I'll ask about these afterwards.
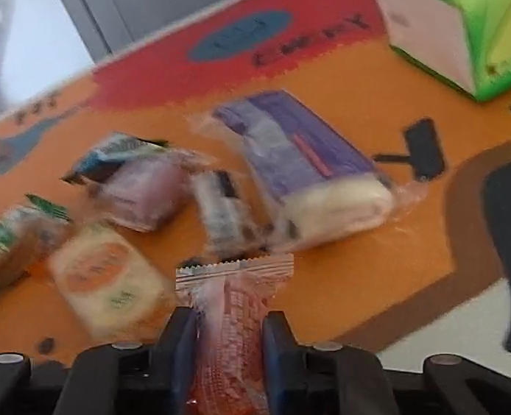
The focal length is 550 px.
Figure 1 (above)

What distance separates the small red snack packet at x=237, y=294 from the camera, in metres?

around 0.139 m

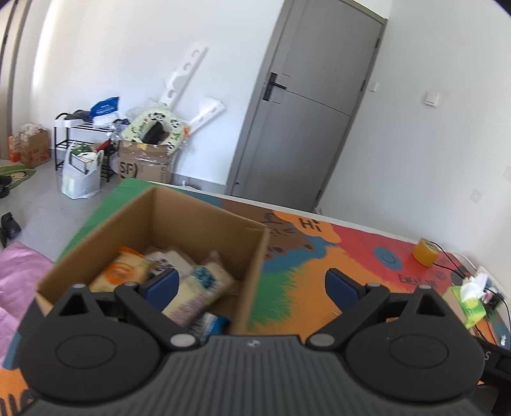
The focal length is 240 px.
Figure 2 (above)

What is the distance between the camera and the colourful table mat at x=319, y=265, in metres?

around 0.410 m

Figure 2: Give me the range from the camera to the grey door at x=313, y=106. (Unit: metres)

around 1.703 m

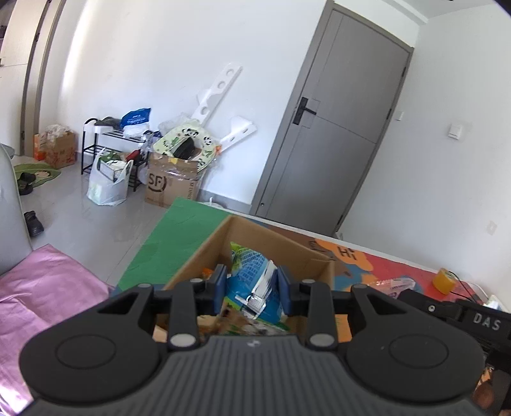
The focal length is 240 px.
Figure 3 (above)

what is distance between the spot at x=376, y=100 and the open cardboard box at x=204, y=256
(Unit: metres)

around 1.993 m

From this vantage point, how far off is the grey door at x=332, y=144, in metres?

around 1.809 m

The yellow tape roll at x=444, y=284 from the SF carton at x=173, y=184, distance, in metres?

around 1.664 m

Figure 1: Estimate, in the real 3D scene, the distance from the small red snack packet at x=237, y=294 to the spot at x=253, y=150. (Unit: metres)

around 0.110 m

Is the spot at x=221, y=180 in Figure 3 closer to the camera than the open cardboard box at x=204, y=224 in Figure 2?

no

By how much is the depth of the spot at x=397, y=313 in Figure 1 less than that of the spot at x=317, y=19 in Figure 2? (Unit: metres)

1.134 m

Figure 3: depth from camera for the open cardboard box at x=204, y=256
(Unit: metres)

around 0.259 m

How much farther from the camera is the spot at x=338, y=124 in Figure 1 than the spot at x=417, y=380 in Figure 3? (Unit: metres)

0.253 m

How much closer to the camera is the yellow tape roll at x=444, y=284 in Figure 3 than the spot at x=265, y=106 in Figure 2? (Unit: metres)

1.164 m

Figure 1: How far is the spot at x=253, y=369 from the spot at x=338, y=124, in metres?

around 0.189 m

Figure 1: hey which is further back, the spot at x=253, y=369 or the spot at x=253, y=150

the spot at x=253, y=150

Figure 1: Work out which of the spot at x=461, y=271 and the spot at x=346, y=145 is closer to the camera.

the spot at x=461, y=271

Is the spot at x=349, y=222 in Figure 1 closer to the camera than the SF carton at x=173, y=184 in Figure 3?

yes

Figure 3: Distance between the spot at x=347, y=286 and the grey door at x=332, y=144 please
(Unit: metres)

around 1.614 m

